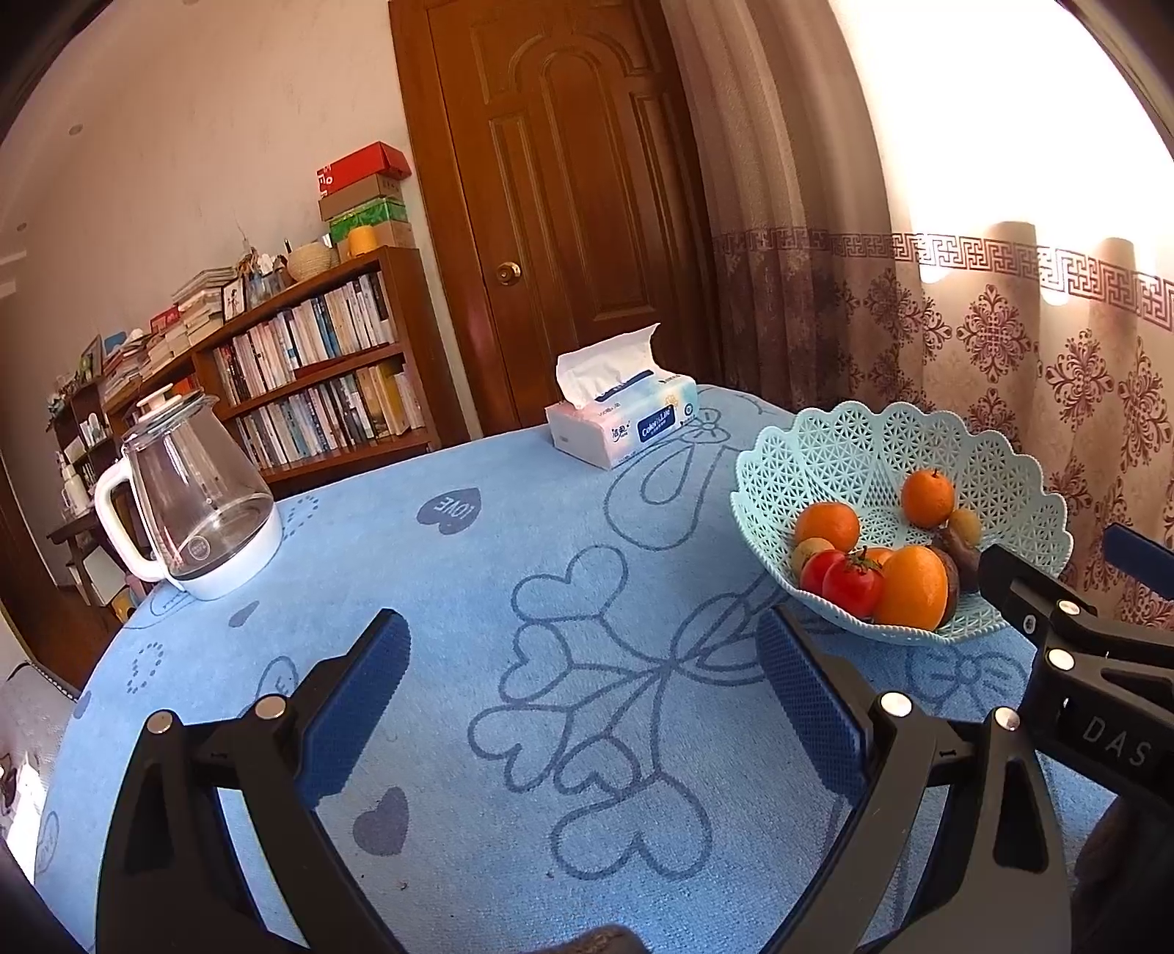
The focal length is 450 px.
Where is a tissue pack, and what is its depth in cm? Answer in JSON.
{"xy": [654, 402], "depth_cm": 41.4}
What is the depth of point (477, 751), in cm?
18.5
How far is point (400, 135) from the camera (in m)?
0.99
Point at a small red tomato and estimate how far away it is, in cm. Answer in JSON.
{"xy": [817, 568], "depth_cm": 18.6}
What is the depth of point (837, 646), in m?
0.19
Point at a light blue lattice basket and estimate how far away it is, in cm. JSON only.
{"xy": [853, 455], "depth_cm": 29.2}
